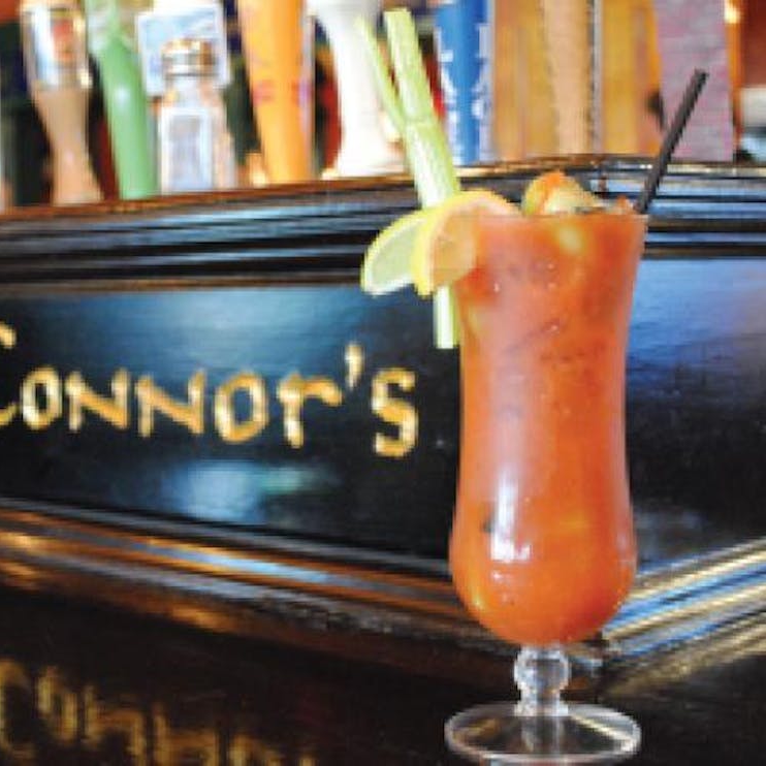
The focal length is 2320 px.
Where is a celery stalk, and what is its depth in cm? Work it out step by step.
Position in the image: (417, 138)
Opposite edges: (395, 11), (454, 346)
Span in the image = sqrt((454 - 395)^2 + (346 - 11)^2) = 340 px
True span ≈ 13.0 cm
Depth = focal length * true span / span in the image = 2320 * 13.0 / 340 = 88.7 cm
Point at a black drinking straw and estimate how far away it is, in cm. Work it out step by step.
Position in the image: (671, 139)
Opposite edges: (639, 212), (702, 69)
Span in the image = sqrt((702 - 639)^2 + (212 - 69)^2) = 156 px
True span ≈ 5.8 cm
Depth = focal length * true span / span in the image = 2320 * 5.8 / 156 = 86.3 cm
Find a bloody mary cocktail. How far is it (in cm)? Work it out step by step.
Position in the image: (546, 423)
Opposite edges: (537, 643), (552, 216)
Span in the image = sqrt((552 - 537)^2 + (643 - 216)^2) = 427 px
True span ≈ 16.3 cm
Depth = focal length * true span / span in the image = 2320 * 16.3 / 427 = 88.6 cm
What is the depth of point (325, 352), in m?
1.122
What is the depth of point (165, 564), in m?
1.214
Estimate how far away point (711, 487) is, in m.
1.063
